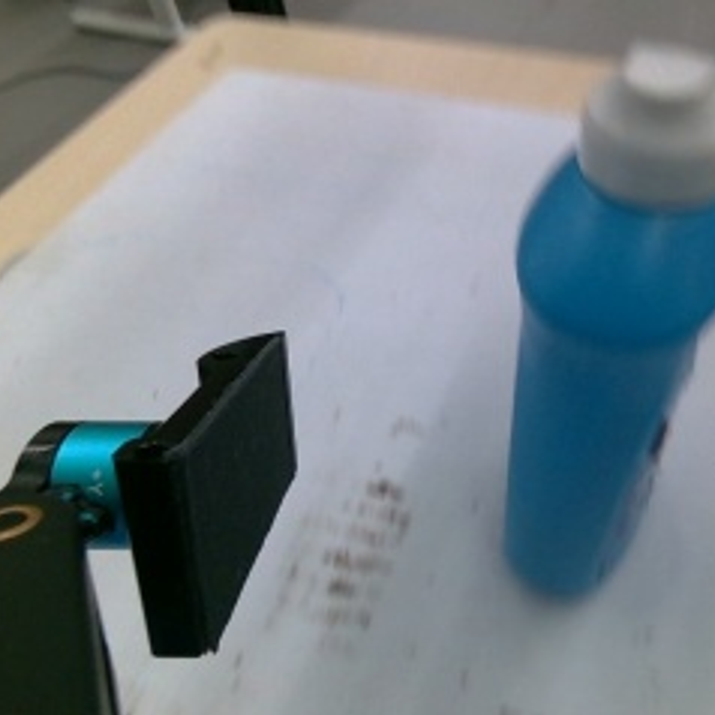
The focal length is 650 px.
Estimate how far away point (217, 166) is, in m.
0.440
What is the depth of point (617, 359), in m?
0.145
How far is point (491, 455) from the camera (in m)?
0.297
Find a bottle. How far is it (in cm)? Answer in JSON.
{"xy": [641, 226], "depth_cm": 13.4}
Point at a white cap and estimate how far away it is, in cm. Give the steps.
Location: (665, 112)
Opposite edges: (644, 206), (683, 49)
Span in the image = √((683 - 644)² + (206 - 49)²) = 162 px
True span ≈ 3.4 cm
Distance = focal length × true span / span in the image = 650 × 3.4 / 162 = 13.6 cm
